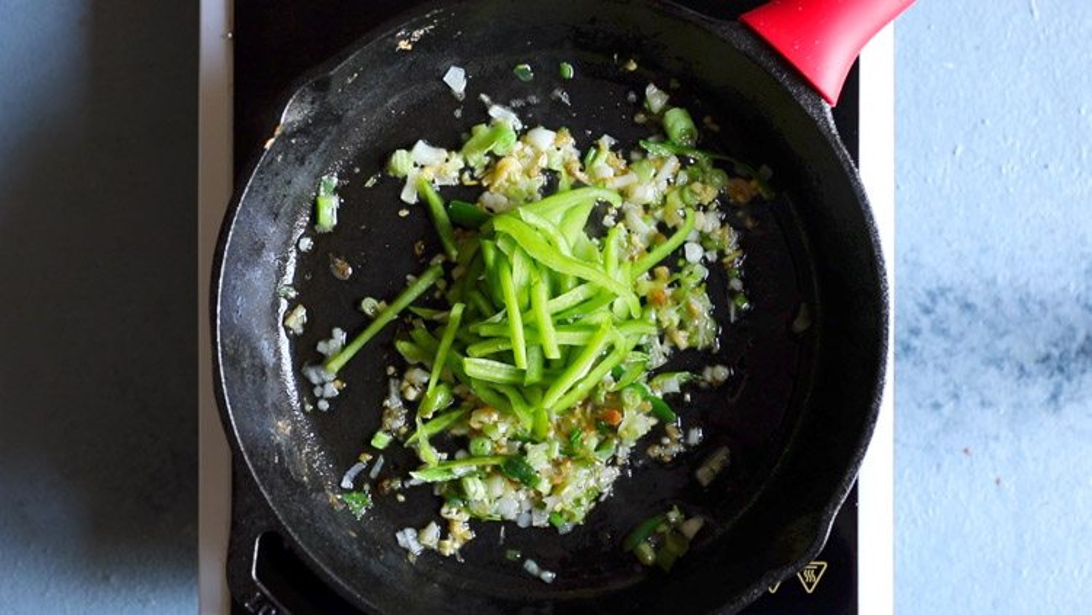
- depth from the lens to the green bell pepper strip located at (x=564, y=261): 67 centimetres
